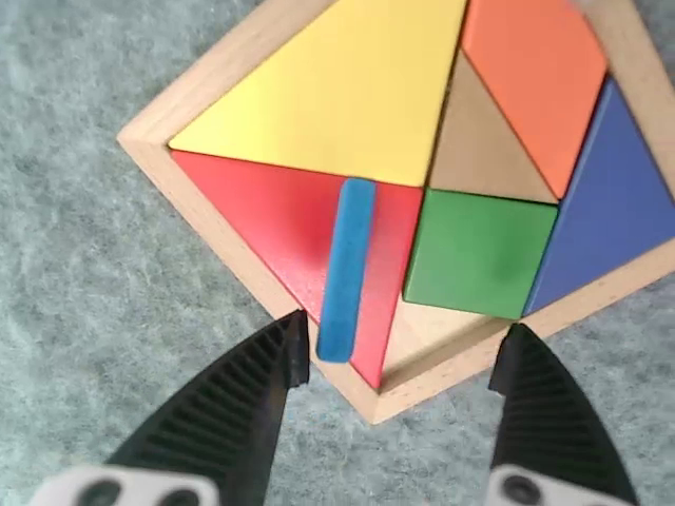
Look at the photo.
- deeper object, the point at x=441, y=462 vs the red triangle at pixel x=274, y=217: the point at x=441, y=462
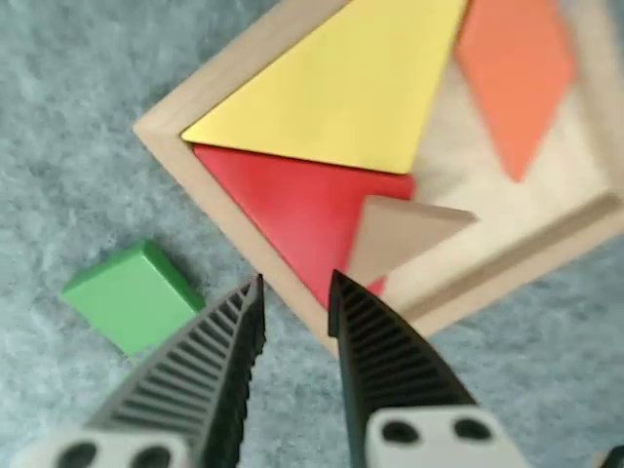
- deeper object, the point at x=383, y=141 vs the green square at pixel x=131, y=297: the green square at pixel x=131, y=297
